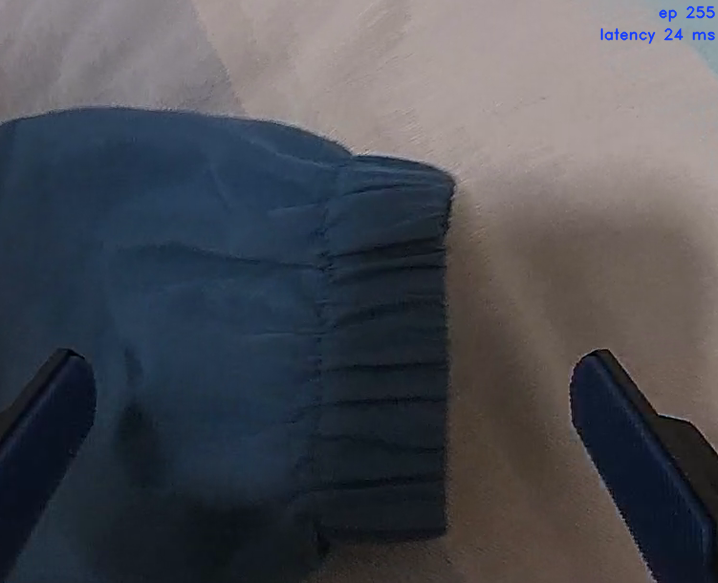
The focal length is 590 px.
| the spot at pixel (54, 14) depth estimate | 20.2 centimetres. |
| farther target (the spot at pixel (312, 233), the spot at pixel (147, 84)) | The spot at pixel (147, 84). |
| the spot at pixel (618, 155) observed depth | 16.0 centimetres. |
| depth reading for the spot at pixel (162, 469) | 13.7 centimetres. |
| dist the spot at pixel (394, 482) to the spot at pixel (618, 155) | 11.0 centimetres. |
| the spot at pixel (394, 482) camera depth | 13.3 centimetres. |
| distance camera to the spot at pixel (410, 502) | 13.3 centimetres. |
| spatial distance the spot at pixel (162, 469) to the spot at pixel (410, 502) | 6.0 centimetres. |
